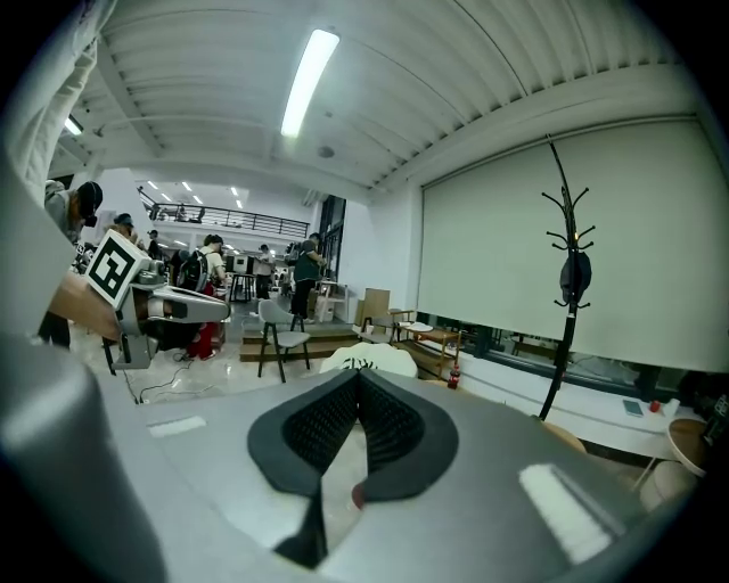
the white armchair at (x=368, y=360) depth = 1.4 meters
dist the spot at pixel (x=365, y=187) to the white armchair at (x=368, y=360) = 3.0 meters
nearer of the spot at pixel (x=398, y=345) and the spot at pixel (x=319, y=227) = the spot at pixel (x=398, y=345)
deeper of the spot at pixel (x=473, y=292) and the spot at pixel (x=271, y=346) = the spot at pixel (x=271, y=346)
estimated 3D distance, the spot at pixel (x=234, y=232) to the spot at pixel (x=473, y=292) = 6.6 meters
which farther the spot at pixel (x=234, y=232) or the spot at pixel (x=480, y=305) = the spot at pixel (x=234, y=232)
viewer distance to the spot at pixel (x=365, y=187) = 3.1 meters
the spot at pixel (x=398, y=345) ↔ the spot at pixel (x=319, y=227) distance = 4.8 meters
